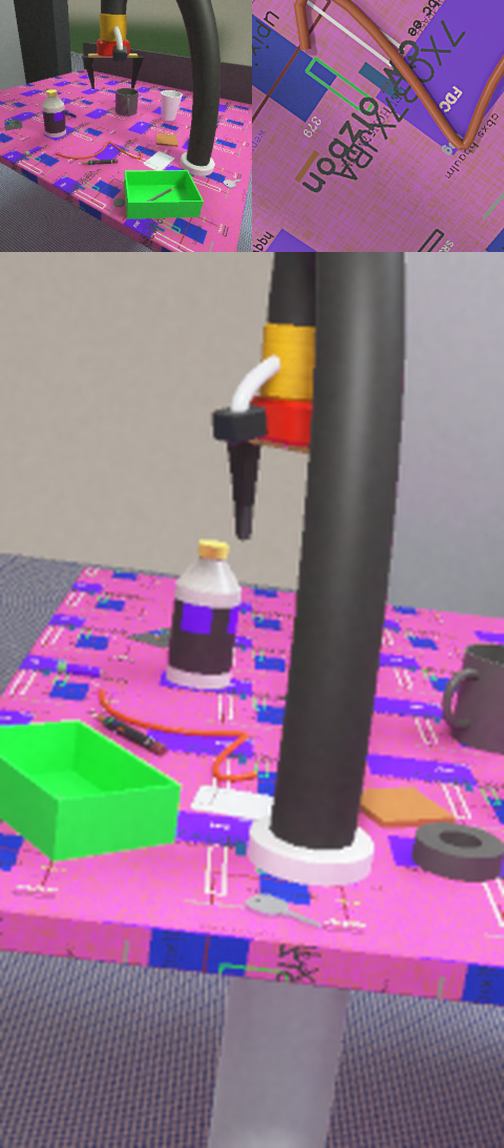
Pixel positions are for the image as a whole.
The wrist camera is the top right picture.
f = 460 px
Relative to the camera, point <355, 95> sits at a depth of 27 cm.
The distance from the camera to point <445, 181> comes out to 28 cm.
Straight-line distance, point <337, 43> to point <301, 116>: 5 cm.
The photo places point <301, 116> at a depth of 28 cm.
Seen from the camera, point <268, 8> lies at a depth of 27 cm.
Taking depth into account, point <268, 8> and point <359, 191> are 12 cm apart.
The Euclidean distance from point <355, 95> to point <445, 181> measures 8 cm.
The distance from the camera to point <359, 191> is 29 cm.
